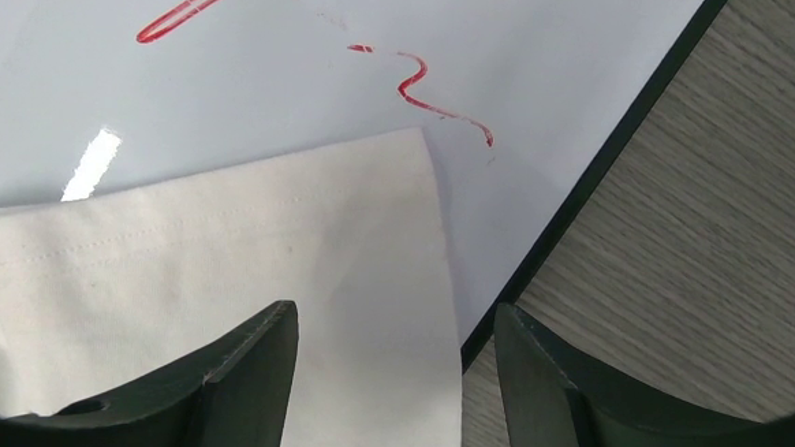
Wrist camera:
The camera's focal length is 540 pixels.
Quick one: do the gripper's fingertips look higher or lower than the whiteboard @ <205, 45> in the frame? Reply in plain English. The gripper's fingertips are lower in the frame.
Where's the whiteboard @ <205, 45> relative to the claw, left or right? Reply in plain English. In this image, the whiteboard @ <205, 45> sits on the gripper's left.
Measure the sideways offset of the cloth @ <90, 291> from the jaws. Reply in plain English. The left/right displacement of the cloth @ <90, 291> relative to the tool tip is 9.8 centimeters to the left.
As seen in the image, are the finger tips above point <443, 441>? Yes.
